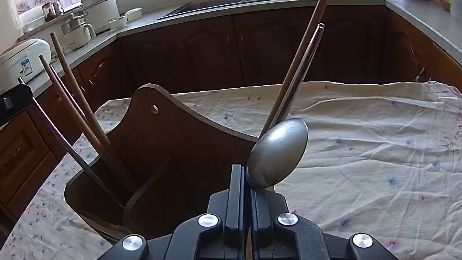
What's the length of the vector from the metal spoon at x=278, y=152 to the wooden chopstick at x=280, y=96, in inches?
1.4 in.

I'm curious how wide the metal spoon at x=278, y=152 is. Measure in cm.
2.0 cm.

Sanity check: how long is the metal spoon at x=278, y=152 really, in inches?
1.5 in.

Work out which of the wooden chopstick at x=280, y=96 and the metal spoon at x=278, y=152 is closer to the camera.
The metal spoon.

